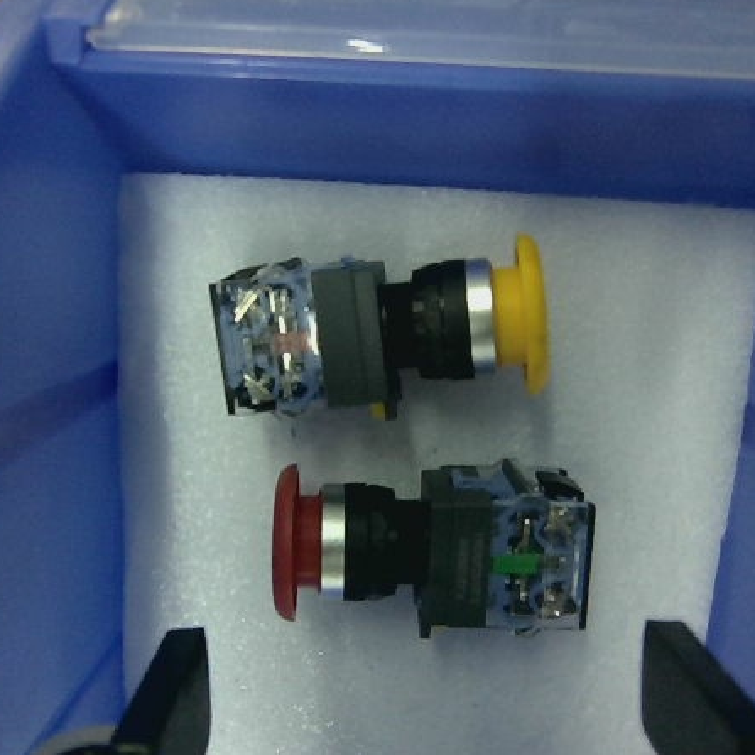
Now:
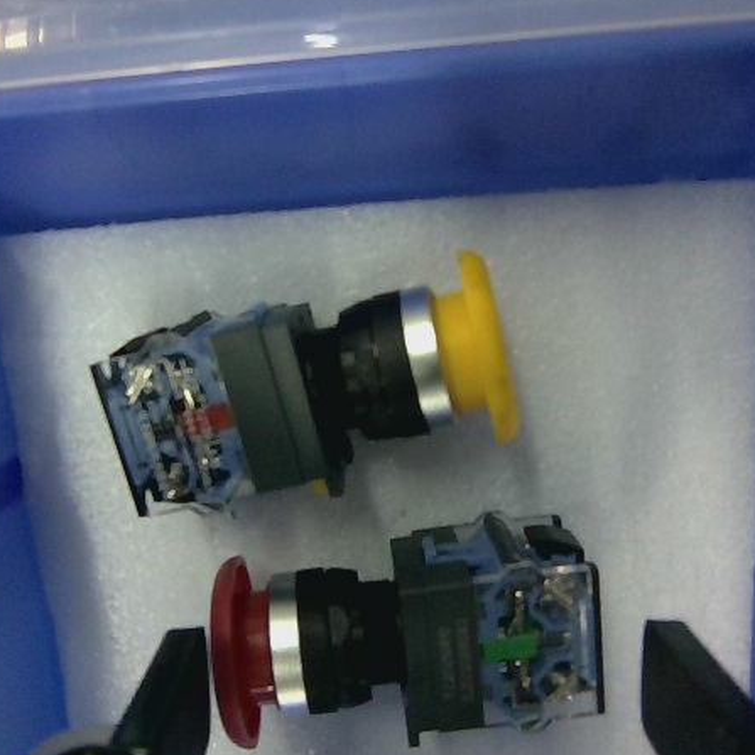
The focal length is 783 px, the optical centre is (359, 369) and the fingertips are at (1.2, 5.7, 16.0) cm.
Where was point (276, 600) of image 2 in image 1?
[328, 502]
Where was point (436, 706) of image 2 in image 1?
[448, 605]
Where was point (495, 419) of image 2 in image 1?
[530, 374]
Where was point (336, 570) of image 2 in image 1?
[377, 487]
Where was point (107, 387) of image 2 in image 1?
[219, 304]
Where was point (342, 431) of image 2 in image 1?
[396, 370]
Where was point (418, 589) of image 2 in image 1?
[447, 504]
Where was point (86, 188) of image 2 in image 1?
[220, 142]
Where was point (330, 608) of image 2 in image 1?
[372, 513]
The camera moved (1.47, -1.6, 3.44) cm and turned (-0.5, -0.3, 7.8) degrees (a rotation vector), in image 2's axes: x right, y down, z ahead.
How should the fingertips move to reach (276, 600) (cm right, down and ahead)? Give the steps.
In image 1: (328, 502)
Lens distortion: small
With the camera's turn undone = (328, 502) rotated by (0.5, 0.3, -7.8) degrees = (350, 498)
Disparity in y = 498 - 600 = -102 px
Pixels from centre = 498 - 369 = 129 px
Depth = (focal length × move down - pixels from centre × move ahead) / disparity = (783 × (-1.6) - 129 × 3.44) / (-102) = (-1252.8 - 443.76) / (-102) = -1696.56 / (-102) = 16.6 cm
Right of the camera = (x - centre x) × depth / focal length = (276 - 359) × 16.6 / 783 = -1.8 cm
Down from the camera = (y - centre y) × depth / focal length = (600 - 369) × 16.6 / 783 = 4.9 cm
From the fingertips = (right, down, depth) - fingertips = (-1.8, 4.9, 16.6) - (1.2, 5.7, 16.0) = (-3.0, -0.8, 0.6) cm
Is that point where the fingertips would close? maybe
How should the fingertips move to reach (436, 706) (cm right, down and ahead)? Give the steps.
In image 1: (448, 605)
Lens distortion: small
With the camera's turn undone = (448, 605) rotated by (0.5, 0.3, -7.8) degrees = (483, 583)
Disparity in y = 583 - 706 = -123 px
Pixels from centre = 583 - 369 = 214 px
Depth = (focal length × move down - pixels from centre × move ahead) / disparity = (783 × (-1.6) - 214 × 3.44) / (-123) = (-1252.8 - 736.16) / (-123) = -1988.96 / (-123) = 16.2 cm
Right of the camera = (x - centre x) × depth / focal length = (436 - 359) × 16.2 / 783 = 1.6 cm
Down from the camera = (y - centre y) × depth / focal length = (706 - 369) × 16.2 / 783 = 7.0 cm
From the fingertips = (right, down, depth) - fingertips = (1.6, 7.0, 16.2) - (1.2, 5.7, 16.0) = (0.4, 1.3, 0.2) cm
Is that point where the fingertips would close? maybe
